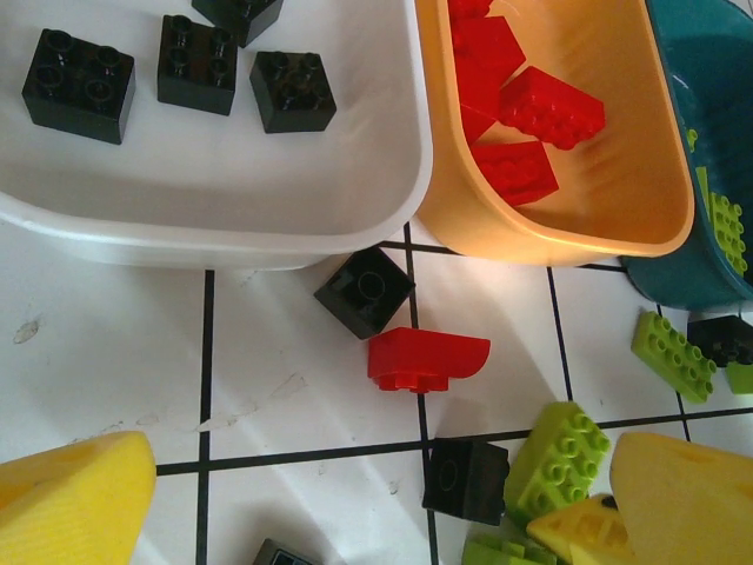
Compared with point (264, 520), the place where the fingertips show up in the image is higher.
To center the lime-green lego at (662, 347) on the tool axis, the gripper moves 18.3 cm to the right and 9.5 cm down.
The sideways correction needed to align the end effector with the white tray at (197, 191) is 8.0 cm to the left.
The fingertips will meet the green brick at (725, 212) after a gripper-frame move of 26.6 cm to the right, 3.5 cm down and 27.4 cm forward.
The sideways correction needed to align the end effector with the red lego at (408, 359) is 1.2 cm to the right.
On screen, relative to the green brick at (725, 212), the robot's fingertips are lower.
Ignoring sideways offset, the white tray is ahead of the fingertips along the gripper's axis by 13.2 cm.
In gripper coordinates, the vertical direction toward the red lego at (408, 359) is down.
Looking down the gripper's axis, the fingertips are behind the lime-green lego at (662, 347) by 18.0 cm.
